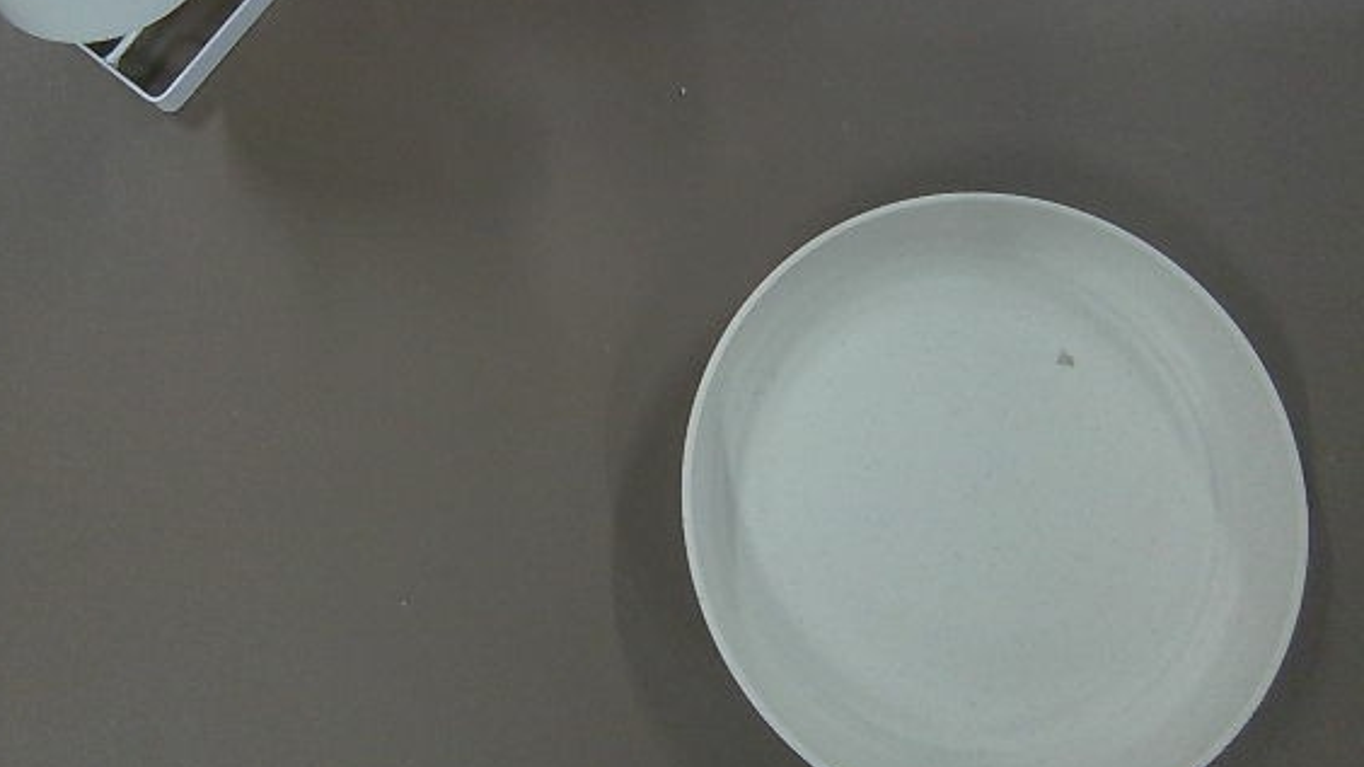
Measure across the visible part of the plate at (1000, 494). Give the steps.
Real size ~ 20.3 cm
Edge pixels: (680, 496), (1307, 496)
Apparent size = 1307 - 680 = 627 px
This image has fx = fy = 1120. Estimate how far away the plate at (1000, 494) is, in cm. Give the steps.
Depth = focal length * real size / apparent size = 1120 * 20.3 / 627 = 36.3 cm
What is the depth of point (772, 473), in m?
0.382
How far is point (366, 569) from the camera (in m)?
0.381
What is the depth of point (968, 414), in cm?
38.5
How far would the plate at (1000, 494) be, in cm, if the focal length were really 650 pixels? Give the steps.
Depth = focal length * real size / apparent size = 650 * 20.3 / 627 = 21.0 cm
